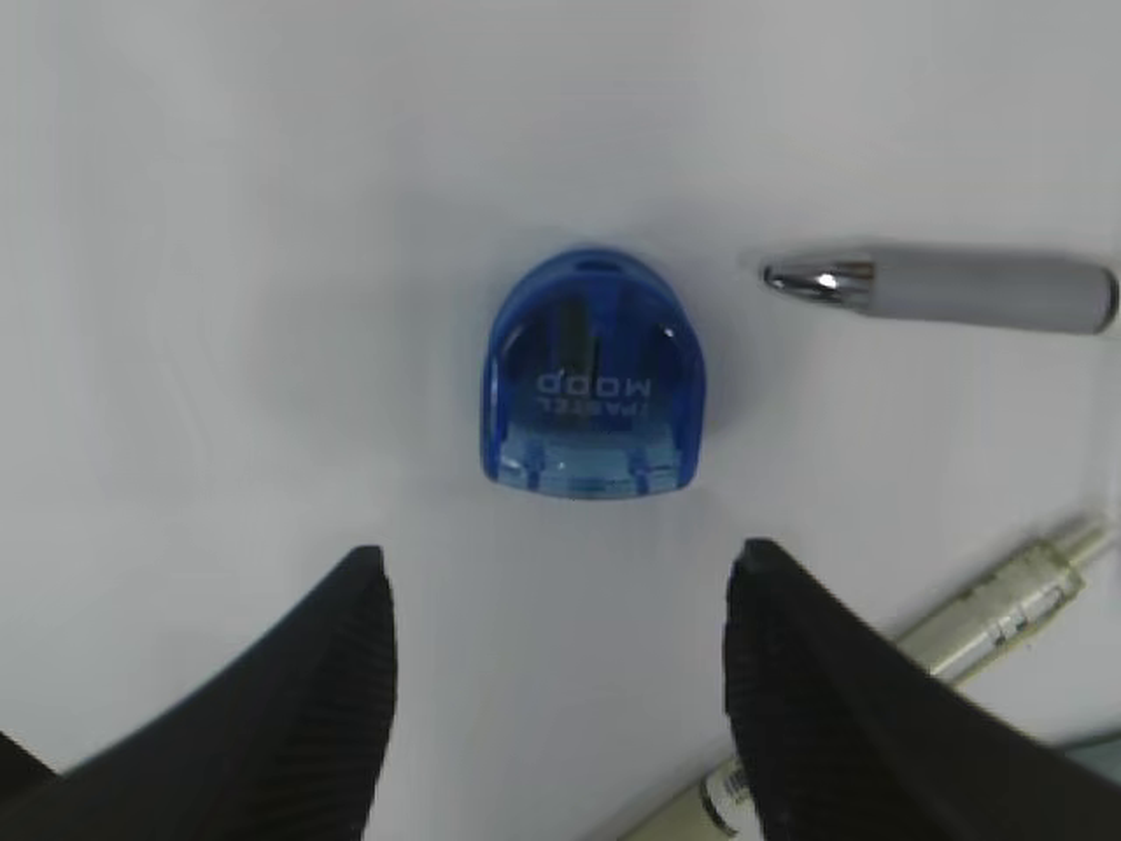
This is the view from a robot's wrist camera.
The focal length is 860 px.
Planning a pinch grasp: is the blue pencil sharpener narrower than the 80 millimeters finger gap? Answer yes or no.
yes
What depth would a depth sensor at the camera report for the blue pencil sharpener?
134 millimeters
